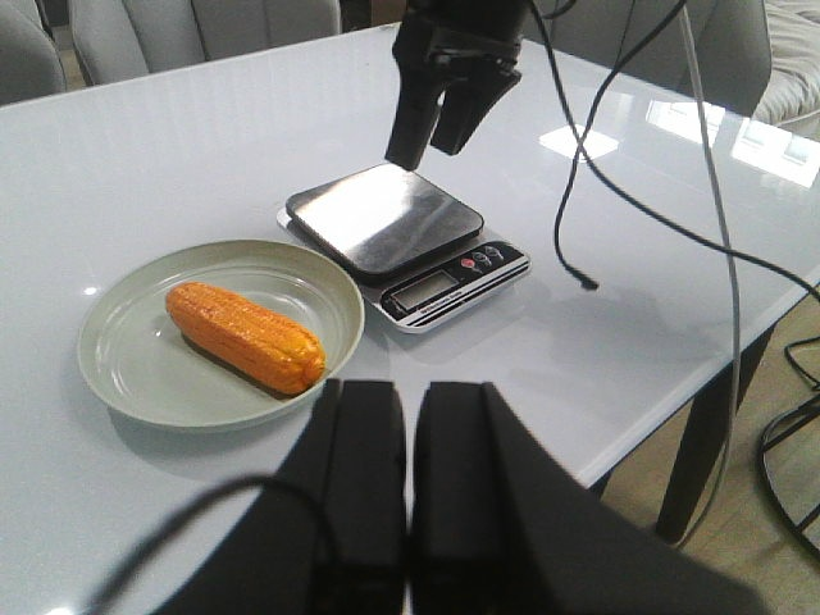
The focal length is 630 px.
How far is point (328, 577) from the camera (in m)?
0.072
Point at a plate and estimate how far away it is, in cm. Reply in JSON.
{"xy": [141, 368], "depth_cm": 43.8}
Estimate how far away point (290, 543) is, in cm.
7.0
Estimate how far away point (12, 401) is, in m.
0.423
